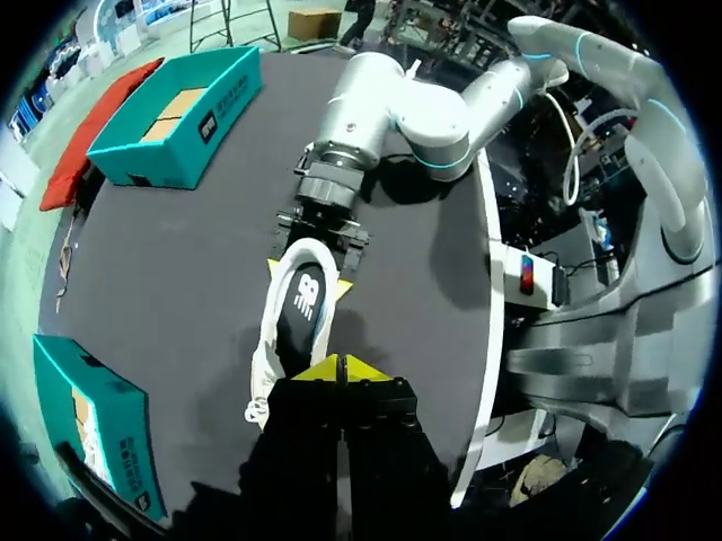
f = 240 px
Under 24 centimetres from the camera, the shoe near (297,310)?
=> no
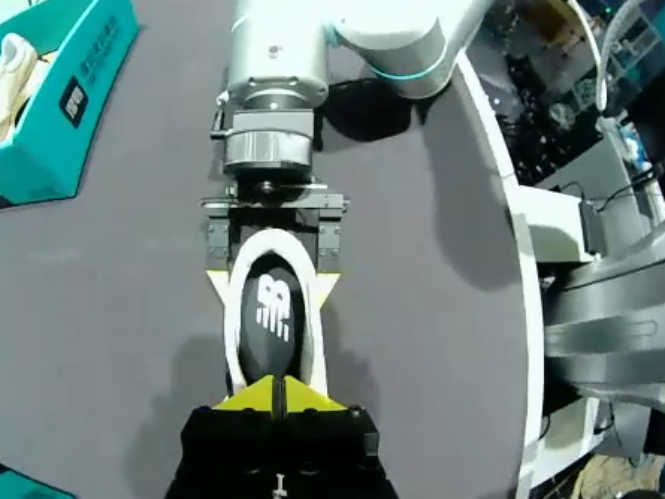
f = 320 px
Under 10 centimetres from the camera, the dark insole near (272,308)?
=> no
